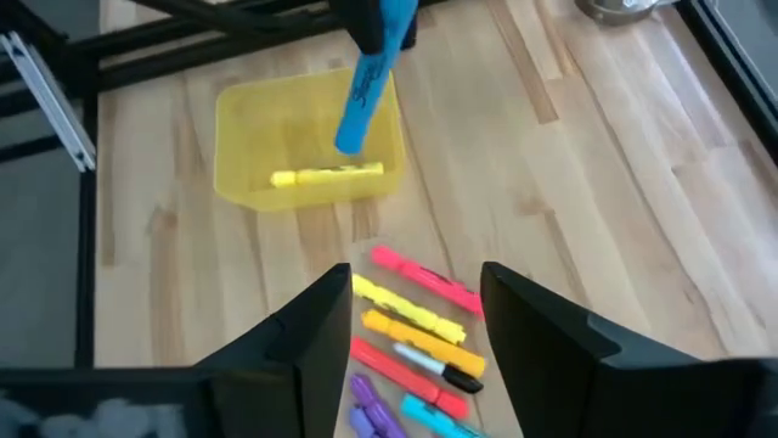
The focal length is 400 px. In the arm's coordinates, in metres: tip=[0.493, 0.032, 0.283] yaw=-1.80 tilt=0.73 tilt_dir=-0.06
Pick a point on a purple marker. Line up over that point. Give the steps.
Purple marker: pixel (379, 414)
Spot straight below the gripper: (443, 341)
Offset right in the picture: about -0.058 m
Offset up in the picture: about -0.062 m
Picture right, in the arm's axes = (cos(yaw), sin(yaw)) = (cos(-1.80), sin(-1.80)) = (-0.227, -0.974)
Picture up, in the arm's axes = (-sin(yaw), cos(yaw)) = (0.974, -0.227)
Move = offset right * picture right + offset up * picture up = -0.058 * (-0.227, -0.974) + (-0.062) * (0.974, -0.227) = (-0.047, 0.071) m
Target = tip + move = (0.493, 0.032) + (-0.047, 0.071) = (0.446, 0.103) m
Distance to move = sqrt((-0.047)^2 + 0.071^2) = 0.085 m
Lined up before the move (within 0.02 m)? 0.085 >= 0.02, so no
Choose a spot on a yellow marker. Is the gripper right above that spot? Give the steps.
Yellow marker: pixel (452, 354)
Spot straight below the gripper: (443, 341)
Offset right in the picture: about 0.008 m
Offset up in the picture: about -0.012 m
Picture right, in the arm's axes = (cos(yaw), sin(yaw)) = (cos(-1.80), sin(-1.80)) = (-0.227, -0.974)
Picture up, in the arm's axes = (-sin(yaw), cos(yaw)) = (0.974, -0.227)
Move = offset right * picture right + offset up * picture up = 0.008 * (-0.227, -0.974) + (-0.012) * (0.974, -0.227) = (-0.014, -0.005) m
Target = tip + move = (0.493, 0.032) + (-0.014, -0.005) = (0.479, 0.027) m
Distance to move = sqrt((-0.014)^2 + (-0.005)^2) = 0.015 m
Lined up (within 0.02 m)? 0.015 < 0.02, so yes
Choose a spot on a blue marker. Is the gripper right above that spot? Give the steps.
Blue marker: pixel (419, 411)
Spot straight below the gripper: (443, 341)
Offset right in the picture: about -0.023 m
Offset up in the picture: about -0.059 m
Picture right, in the arm's axes = (cos(yaw), sin(yaw)) = (cos(-1.80), sin(-1.80)) = (-0.227, -0.974)
Picture up, in the arm's axes = (-sin(yaw), cos(yaw)) = (0.974, -0.227)
Move = offset right * picture right + offset up * picture up = -0.023 * (-0.227, -0.974) + (-0.059) * (0.974, -0.227) = (-0.052, 0.036) m
Target = tip + move = (0.493, 0.032) + (-0.052, 0.036) = (0.441, 0.068) m
Distance to move = sqrt((-0.052)^2 + 0.036^2) = 0.063 m
Lined up (within 0.02 m)? 0.063 >= 0.02, so no
